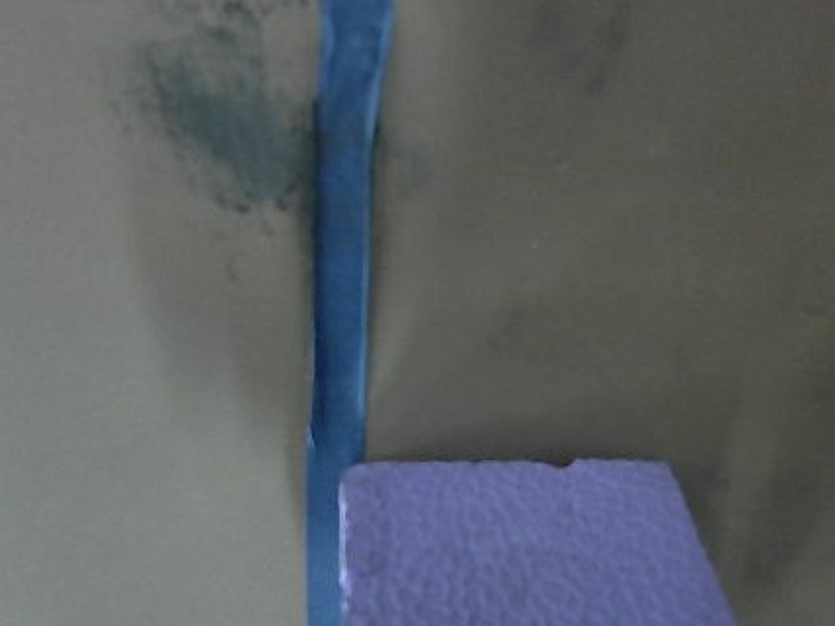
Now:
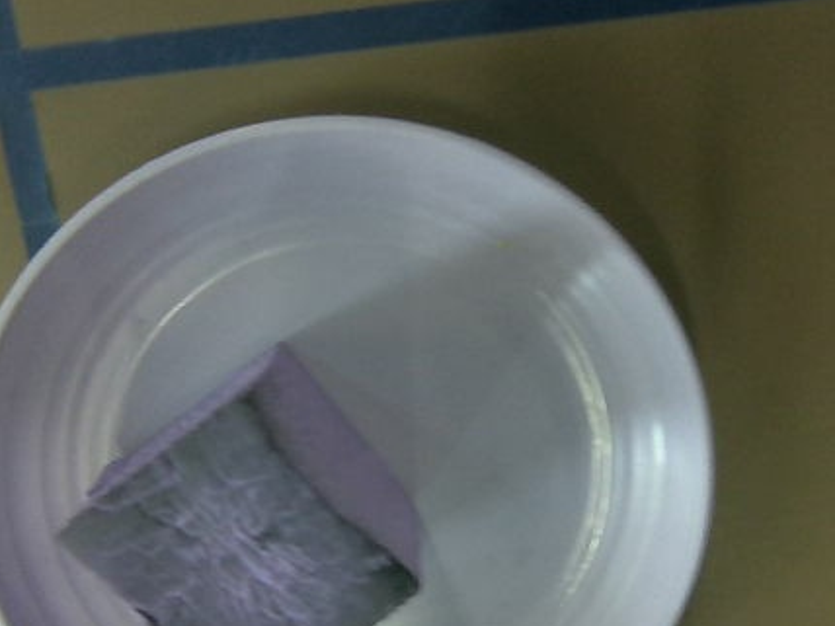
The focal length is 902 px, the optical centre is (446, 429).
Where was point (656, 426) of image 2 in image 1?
out of view
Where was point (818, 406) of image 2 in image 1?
out of view
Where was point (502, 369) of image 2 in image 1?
out of view
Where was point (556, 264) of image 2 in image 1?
out of view
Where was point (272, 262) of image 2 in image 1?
out of view
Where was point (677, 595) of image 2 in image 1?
out of view
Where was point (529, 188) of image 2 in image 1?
out of view
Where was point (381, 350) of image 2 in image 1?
out of view
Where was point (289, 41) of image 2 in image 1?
out of view
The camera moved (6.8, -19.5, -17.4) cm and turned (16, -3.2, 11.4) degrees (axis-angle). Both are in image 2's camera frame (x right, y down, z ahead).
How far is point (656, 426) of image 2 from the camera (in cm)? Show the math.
Same point in image 1: out of view, so can't triangulate
Depth ≈ 25.0 cm
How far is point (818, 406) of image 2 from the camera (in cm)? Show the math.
Same point in image 1: out of view, so can't triangulate
Depth ≈ 26.9 cm
